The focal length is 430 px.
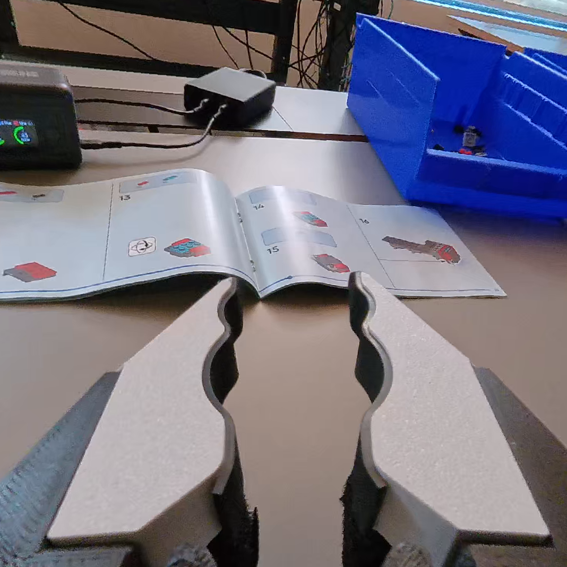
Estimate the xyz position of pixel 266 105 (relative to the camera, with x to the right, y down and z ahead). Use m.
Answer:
(-0.016, -0.205, 0.539)

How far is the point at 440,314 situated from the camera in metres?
0.290

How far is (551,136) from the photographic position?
48.3cm

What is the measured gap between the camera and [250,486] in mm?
175

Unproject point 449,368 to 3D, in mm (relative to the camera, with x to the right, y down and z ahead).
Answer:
(37, 20, 91)

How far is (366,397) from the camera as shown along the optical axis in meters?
0.222

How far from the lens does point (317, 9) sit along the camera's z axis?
2442 mm

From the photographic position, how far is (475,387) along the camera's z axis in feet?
0.281

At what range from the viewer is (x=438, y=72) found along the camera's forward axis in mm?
603

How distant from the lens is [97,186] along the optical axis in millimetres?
330

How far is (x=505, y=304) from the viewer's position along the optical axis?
1.019ft
